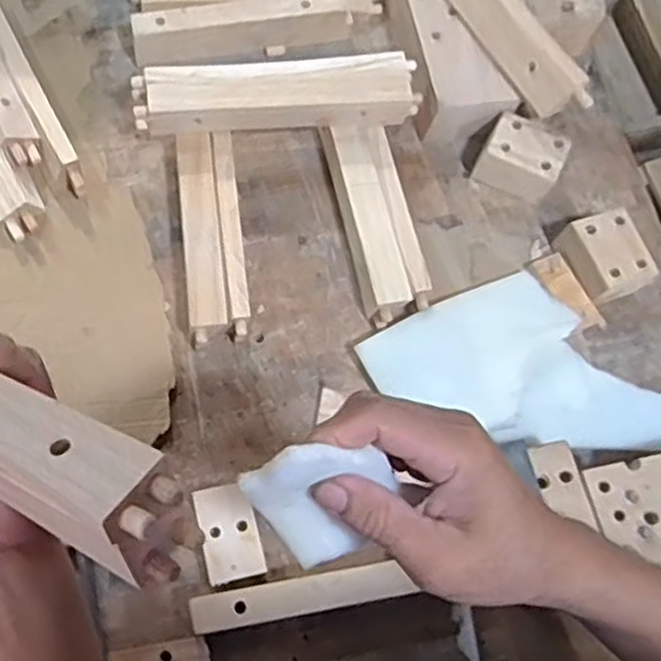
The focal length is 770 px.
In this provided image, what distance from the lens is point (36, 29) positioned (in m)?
0.793

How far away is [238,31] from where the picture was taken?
807 mm

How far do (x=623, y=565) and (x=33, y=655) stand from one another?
298 mm

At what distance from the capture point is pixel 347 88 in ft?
2.449

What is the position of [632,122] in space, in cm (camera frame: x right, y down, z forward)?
(68.0, -47.8, 191.7)

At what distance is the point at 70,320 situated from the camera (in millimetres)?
699

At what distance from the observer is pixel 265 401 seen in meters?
0.704

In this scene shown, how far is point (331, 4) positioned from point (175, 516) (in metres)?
0.649

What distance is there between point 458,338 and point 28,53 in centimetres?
53.3

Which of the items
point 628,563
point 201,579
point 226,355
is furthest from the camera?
point 226,355

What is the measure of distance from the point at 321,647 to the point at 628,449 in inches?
12.85

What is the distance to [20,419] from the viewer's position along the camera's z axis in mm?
332

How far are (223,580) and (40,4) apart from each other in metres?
0.634

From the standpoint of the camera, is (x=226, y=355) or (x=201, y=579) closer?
(x=201, y=579)

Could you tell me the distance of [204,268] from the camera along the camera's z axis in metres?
0.698

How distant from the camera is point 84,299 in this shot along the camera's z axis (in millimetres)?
708

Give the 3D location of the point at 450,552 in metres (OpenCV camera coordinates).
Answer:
(0.054, 0.105, 0.373)

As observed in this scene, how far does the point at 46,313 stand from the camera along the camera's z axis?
69.6cm

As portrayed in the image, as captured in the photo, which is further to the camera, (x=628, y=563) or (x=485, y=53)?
(x=485, y=53)

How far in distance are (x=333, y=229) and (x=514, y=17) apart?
0.864 ft

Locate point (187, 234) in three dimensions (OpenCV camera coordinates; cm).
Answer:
(-13.6, -9.0, 71.0)

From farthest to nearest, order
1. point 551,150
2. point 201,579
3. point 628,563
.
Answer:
point 551,150
point 201,579
point 628,563

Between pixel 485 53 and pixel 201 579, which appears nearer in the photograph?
pixel 201 579
